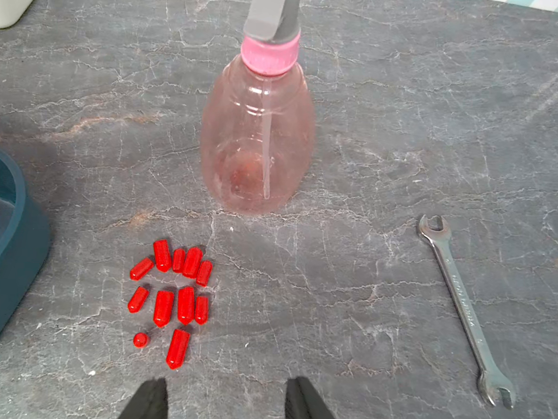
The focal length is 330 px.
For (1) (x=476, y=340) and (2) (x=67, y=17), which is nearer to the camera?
(1) (x=476, y=340)

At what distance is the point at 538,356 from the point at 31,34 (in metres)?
0.546

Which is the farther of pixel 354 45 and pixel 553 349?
pixel 354 45

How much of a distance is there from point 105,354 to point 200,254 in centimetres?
9.5

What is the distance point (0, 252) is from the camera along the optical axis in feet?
0.560

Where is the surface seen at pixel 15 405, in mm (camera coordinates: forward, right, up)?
(187, -175, -122)

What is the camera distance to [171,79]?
1.078ft

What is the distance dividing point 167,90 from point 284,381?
27.2 centimetres

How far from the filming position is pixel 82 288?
0.742 ft

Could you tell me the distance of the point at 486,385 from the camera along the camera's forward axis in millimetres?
251

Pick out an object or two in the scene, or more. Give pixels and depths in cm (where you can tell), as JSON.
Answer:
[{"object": "clear pink spray bottle", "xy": [258, 139]}, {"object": "small double-ended wrench", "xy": [465, 310], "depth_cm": 27.4}]

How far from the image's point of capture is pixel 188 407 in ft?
0.688

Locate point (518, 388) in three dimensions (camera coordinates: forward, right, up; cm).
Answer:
(26.0, 16.6, -11.9)

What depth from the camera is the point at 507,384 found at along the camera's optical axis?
0.833ft

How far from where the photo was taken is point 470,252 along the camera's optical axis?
0.302m

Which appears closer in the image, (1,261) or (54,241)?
(1,261)

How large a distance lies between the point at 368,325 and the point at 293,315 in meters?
0.056

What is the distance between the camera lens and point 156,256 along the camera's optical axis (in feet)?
0.786
